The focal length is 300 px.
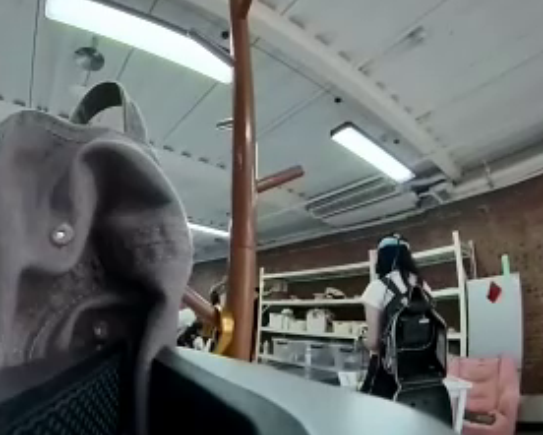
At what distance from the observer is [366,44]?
2.052 metres

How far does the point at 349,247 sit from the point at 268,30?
3575 millimetres

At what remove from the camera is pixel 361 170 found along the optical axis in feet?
12.447

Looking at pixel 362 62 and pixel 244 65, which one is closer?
pixel 244 65

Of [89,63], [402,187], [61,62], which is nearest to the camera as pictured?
[89,63]

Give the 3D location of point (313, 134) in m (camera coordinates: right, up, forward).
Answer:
(0.443, 0.807, 3.084)

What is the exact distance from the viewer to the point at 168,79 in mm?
2174

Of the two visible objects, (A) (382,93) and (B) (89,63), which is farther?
(A) (382,93)

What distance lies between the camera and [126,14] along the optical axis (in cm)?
120.4

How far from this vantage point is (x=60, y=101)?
2173 millimetres

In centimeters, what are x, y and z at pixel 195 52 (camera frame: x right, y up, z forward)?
(-36.1, 93.2, 151.7)

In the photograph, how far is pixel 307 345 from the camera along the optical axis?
3916 millimetres

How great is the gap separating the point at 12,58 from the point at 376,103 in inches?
117.24

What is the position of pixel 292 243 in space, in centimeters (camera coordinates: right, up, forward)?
(35.9, -43.7, 542.1)

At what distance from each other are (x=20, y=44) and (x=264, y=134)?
2398 millimetres

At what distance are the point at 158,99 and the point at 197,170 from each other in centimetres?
118.2

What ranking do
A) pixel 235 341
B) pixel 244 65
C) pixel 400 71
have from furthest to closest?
pixel 400 71 > pixel 244 65 > pixel 235 341

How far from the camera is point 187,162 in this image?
334.8 centimetres

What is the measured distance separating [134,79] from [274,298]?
3852mm

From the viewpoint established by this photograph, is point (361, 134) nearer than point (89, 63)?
No

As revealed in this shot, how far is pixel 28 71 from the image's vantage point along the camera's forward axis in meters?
1.746

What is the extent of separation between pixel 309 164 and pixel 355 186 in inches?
29.42

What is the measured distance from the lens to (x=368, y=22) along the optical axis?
1.874 metres
